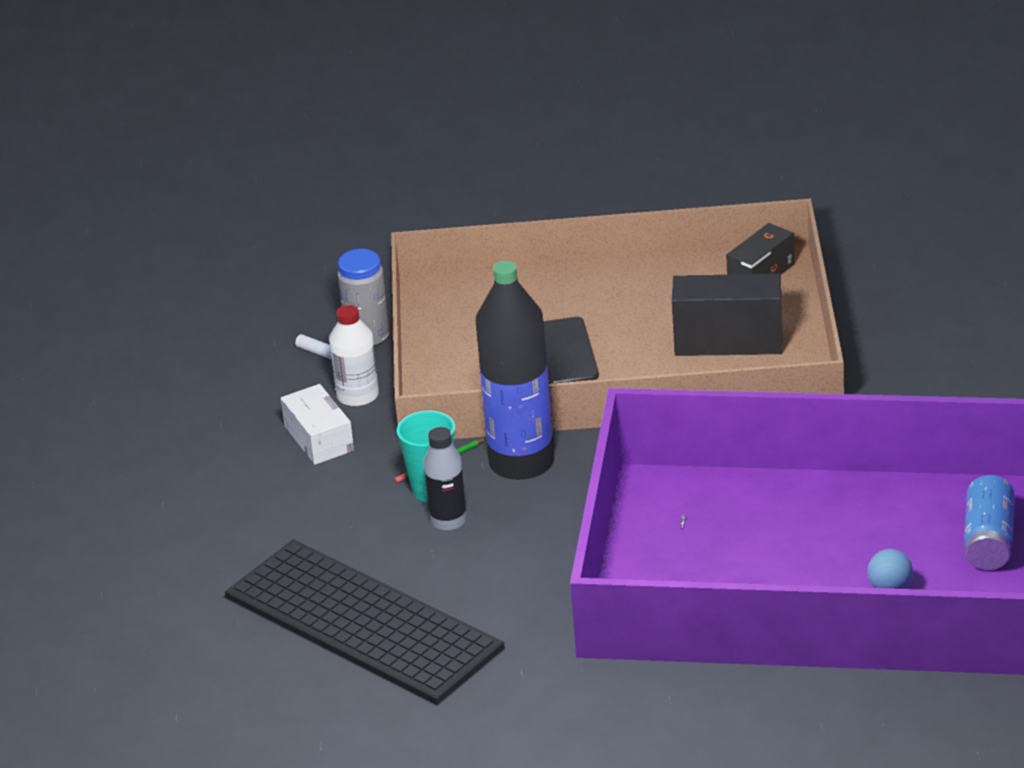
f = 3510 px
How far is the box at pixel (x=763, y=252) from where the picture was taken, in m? 4.93 m.
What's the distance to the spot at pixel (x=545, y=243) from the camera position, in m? 5.02 m.
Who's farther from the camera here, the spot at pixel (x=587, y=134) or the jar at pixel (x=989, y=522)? The spot at pixel (x=587, y=134).
